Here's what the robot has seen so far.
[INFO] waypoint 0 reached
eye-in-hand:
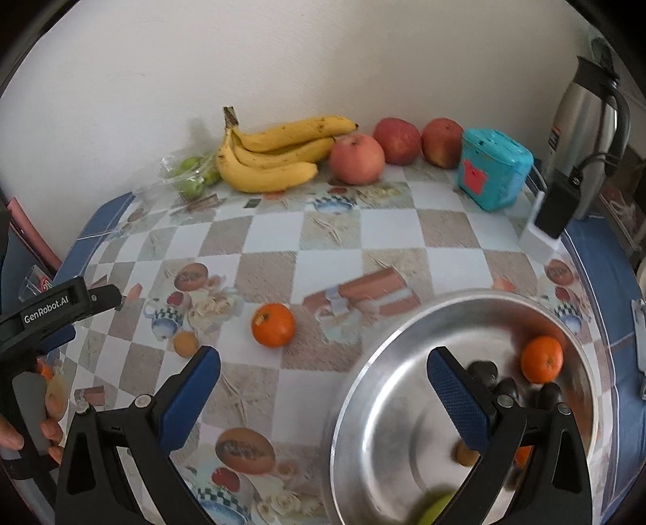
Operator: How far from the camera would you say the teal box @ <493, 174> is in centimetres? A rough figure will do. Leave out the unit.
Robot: 22
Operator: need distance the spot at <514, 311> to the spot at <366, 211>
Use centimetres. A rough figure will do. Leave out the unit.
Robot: 19
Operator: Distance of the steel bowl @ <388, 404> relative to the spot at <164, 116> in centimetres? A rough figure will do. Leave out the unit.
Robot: 60
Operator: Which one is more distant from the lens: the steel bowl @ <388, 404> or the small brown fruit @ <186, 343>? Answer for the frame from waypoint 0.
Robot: small brown fruit
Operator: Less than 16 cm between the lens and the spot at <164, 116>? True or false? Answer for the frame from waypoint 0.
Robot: False.
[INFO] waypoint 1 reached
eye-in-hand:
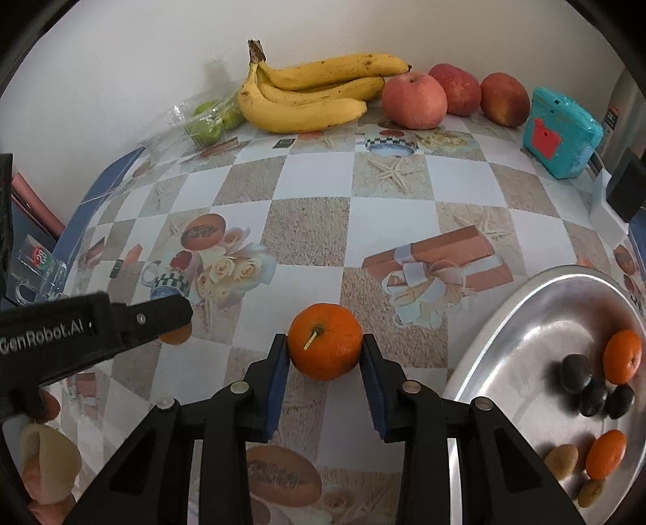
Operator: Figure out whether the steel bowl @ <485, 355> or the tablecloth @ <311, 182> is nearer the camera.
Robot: steel bowl
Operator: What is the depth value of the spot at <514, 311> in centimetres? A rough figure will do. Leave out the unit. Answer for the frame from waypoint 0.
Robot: 16
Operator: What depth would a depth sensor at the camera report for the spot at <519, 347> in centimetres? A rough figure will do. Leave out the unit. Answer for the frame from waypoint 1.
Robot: 11
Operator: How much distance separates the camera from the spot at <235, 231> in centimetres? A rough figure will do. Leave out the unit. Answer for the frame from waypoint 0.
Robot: 30
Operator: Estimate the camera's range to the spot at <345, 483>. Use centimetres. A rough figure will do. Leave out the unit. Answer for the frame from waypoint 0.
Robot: 12
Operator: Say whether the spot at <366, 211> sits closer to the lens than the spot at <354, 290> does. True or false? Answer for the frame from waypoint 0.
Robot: False.
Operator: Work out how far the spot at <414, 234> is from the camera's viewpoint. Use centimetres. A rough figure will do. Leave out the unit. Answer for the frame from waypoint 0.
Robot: 25
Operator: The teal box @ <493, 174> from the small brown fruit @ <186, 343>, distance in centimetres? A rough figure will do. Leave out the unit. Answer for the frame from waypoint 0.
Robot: 37
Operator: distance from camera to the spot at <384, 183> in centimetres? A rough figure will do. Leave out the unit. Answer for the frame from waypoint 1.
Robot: 19
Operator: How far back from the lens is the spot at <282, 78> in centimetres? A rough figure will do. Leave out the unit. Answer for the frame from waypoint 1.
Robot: 24
